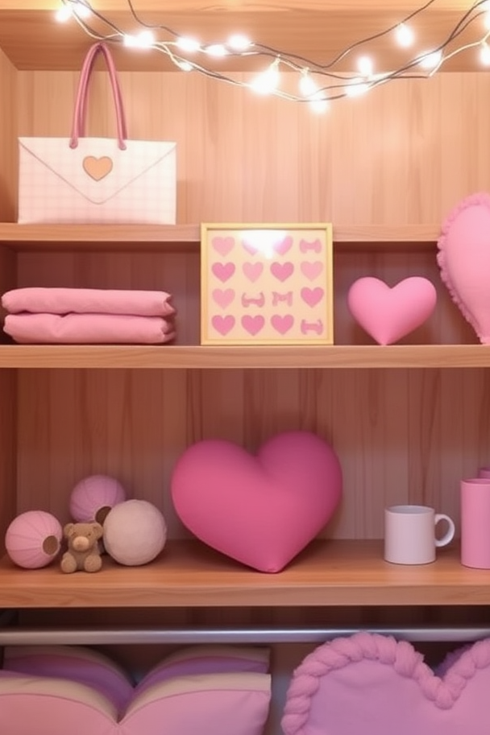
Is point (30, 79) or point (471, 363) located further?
point (30, 79)

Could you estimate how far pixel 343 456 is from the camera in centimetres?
196

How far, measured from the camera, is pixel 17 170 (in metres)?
1.97

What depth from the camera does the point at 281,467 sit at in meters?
1.79

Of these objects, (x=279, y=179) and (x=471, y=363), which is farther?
(x=279, y=179)

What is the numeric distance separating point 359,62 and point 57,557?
3.67 ft

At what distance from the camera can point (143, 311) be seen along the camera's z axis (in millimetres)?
1689

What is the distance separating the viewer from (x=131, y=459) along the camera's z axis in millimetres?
1976

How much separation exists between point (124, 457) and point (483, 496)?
28.1 inches

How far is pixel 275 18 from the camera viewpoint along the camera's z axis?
169 cm

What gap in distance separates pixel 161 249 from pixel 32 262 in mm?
270

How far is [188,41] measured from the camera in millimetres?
1751

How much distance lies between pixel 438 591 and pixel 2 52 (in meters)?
1.27

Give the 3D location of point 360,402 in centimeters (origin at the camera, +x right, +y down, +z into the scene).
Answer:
(23, 7, 196)

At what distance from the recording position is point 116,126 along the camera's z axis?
6.28 feet

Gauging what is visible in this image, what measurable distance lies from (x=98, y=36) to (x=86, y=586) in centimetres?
97

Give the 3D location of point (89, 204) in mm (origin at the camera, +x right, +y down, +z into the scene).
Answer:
(-269, -284, 1687)

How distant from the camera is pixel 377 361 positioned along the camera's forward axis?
5.39ft

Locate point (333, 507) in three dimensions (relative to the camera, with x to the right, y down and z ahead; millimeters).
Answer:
(166, 263, 1823)

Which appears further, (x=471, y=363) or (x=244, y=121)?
(x=244, y=121)

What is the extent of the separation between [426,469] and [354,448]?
15 centimetres
